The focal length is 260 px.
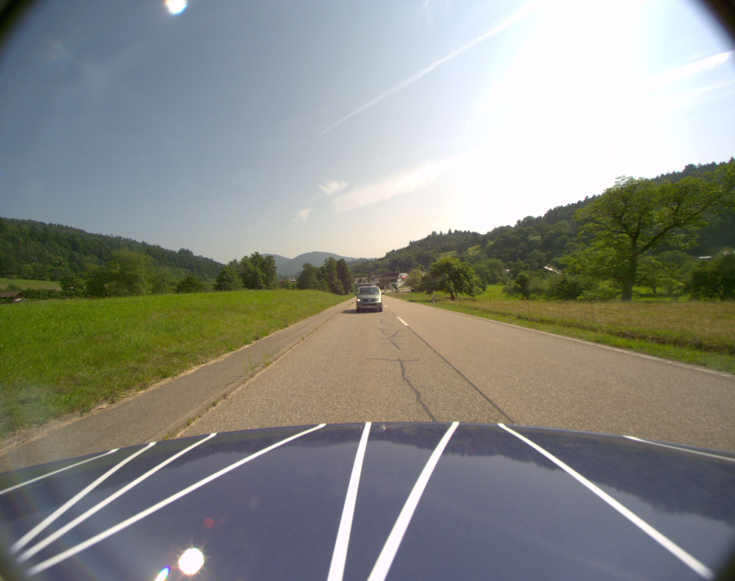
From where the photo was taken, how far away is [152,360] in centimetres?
539

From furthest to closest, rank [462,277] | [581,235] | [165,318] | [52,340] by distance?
[462,277] > [581,235] > [165,318] > [52,340]

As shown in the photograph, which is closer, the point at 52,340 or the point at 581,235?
the point at 52,340

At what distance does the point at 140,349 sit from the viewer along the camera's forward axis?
555 centimetres

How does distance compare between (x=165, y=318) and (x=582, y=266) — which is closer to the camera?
(x=165, y=318)

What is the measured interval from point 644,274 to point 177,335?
29.2 m

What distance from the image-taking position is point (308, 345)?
8.29 meters

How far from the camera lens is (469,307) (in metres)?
20.8

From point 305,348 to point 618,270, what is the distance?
2575 centimetres

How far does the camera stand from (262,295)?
1871 centimetres

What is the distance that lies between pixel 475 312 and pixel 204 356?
14834 mm

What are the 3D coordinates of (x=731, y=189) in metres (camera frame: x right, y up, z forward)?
(23.37, 6.66, 16.63)

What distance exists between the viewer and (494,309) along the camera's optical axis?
1737cm

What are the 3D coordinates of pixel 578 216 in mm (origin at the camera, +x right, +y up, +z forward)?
(19269, 7098, 23728)

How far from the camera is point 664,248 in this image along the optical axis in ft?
66.3

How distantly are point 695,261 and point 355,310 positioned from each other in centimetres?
5826

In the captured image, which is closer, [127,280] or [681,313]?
[681,313]

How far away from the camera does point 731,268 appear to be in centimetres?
3650

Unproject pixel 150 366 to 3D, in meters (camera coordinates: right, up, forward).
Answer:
(-4.32, -1.44, 5.10)

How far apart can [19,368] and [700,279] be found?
2600 inches

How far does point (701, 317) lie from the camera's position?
858cm

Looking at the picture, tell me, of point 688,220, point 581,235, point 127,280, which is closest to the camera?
point 688,220

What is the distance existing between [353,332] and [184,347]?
569 centimetres
